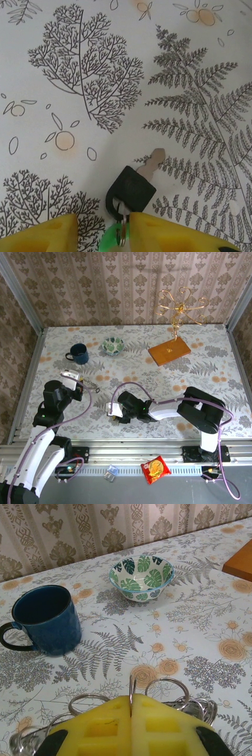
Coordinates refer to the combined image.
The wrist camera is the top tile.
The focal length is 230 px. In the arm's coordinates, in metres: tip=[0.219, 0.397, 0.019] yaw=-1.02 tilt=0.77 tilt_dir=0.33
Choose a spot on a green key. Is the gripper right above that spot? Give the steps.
Green key: pixel (114, 251)
Going straight down, the gripper lands at: (101, 223)
Error right in the picture ≈ 0.005 m
Error up in the picture ≈ -0.011 m
Picture right, in the arm's axes = (cos(yaw), sin(yaw)) = (cos(-1.02), sin(-1.02)) = (0.523, -0.852)
Picture up, in the arm's axes = (-sin(yaw), cos(yaw)) = (0.852, 0.523)
Move = error right × picture right + error up × picture up = 0.005 × (0.523, -0.852) + (-0.011) × (0.852, 0.523) = (-0.007, -0.010) m
Goal = tip + move = (0.219, 0.397) + (-0.007, -0.010) = (0.212, 0.387) m
Length of the move = √((-0.007)² + (-0.010)²) = 0.012 m
Lined up (within 0.02 m)? 0.012 < 0.02, so yes
